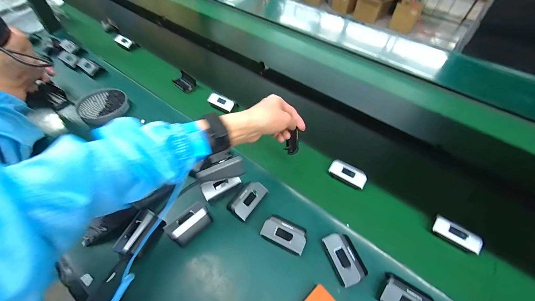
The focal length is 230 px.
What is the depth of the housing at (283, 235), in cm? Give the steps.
Endpoints: (263, 222), (305, 245)
True size ≈ 8.3 cm
Apparent size = sqrt((305 - 263)^2 + (245 - 222)^2) = 48 px
Distance from the camera = focal length * true size / apparent size = 230 * 8.3 / 48 = 39.8 cm
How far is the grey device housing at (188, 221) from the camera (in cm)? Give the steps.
Endpoints: (169, 238), (207, 209)
True size ≈ 8.4 cm
Apparent size = sqrt((207 - 169)^2 + (238 - 209)^2) = 48 px
Distance from the camera = focal length * true size / apparent size = 230 * 8.4 / 48 = 40.2 cm
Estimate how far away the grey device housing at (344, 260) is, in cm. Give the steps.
Endpoints: (332, 233), (357, 283)
True size ≈ 9.2 cm
Apparent size = sqrt((357 - 332)^2 + (283 - 233)^2) = 56 px
Distance from the camera = focal length * true size / apparent size = 230 * 9.2 / 56 = 37.8 cm
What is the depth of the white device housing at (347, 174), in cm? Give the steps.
Endpoints: (330, 165), (365, 183)
True size ≈ 8.6 cm
Apparent size = sqrt((365 - 330)^2 + (183 - 165)^2) = 39 px
Distance from the camera = focal length * true size / apparent size = 230 * 8.6 / 39 = 50.7 cm
